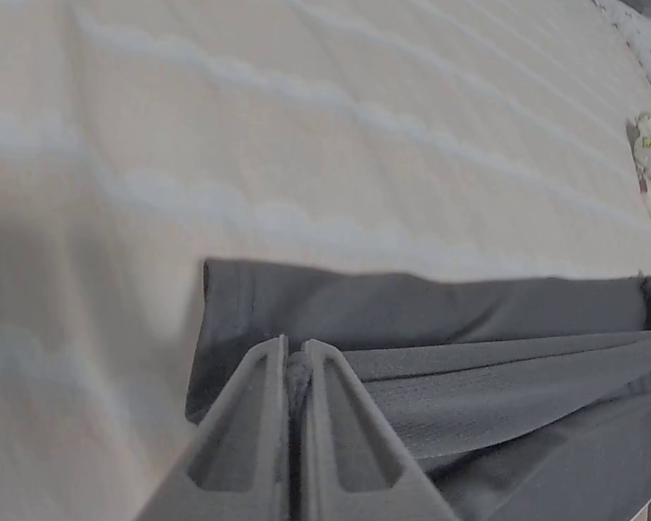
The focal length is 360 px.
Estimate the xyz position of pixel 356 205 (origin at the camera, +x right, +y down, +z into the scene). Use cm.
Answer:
(1.5, -2.6, 17.5)

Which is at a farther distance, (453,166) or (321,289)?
(453,166)

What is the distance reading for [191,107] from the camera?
0.146 m

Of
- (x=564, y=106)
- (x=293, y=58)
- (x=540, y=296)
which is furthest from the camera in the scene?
(x=564, y=106)

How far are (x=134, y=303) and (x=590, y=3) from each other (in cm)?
170.9

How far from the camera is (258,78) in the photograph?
167 mm

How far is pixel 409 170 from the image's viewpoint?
0.201 metres

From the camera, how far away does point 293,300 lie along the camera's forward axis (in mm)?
135

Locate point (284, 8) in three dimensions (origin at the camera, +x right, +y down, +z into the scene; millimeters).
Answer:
(-24, -154, 189)

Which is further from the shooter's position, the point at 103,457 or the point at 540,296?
the point at 540,296

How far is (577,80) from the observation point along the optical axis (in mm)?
456

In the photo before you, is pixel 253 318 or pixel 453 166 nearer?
pixel 253 318

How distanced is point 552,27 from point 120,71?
0.694 m

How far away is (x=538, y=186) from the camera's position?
275mm

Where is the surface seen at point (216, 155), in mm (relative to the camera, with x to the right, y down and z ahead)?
(-46, -43, 146)

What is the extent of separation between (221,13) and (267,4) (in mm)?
34

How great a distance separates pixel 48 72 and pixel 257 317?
0.431 ft

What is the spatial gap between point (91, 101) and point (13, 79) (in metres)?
0.036

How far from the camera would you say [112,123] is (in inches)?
4.95

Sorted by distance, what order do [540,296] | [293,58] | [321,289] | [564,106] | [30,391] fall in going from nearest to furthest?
[30,391]
[321,289]
[293,58]
[540,296]
[564,106]

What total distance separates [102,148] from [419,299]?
0.148 m

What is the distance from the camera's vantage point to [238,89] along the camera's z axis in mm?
160

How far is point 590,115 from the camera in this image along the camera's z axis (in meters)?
0.430
